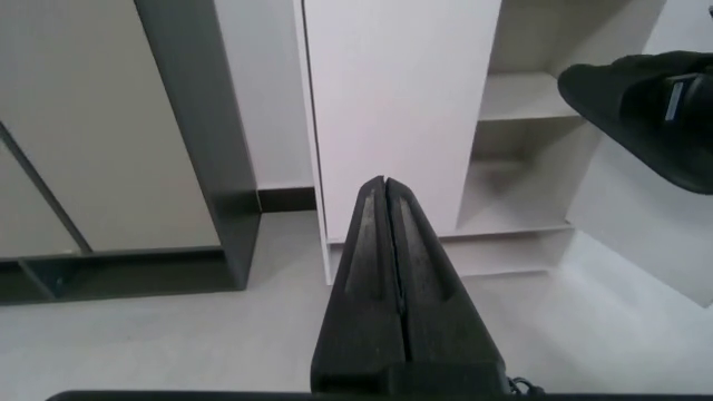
Compared with pixel 329,77, is pixel 593,160 farther from the camera? (Y/N) Answer: Y
Please determine whether pixel 111,133 is closer to the camera than pixel 668,340. (Y/N) Answer: Y
Which is at less depth: pixel 627,218 or pixel 108,293? Answer: pixel 627,218
Measure the straight-line distance from pixel 574,167 to pixel 593,160. I need it in cm. Digits only. Answer: 4.1
What's the range from the camera to pixel 574,167 in cm? Digits only. Answer: 51.3
If you stretched a string from pixel 329,77 straight to pixel 108,293, how long would it be in cm? Digits only. Answer: 50.4
Pixel 111,133 from pixel 627,218, distance in cm? Digits only. Answer: 61.9
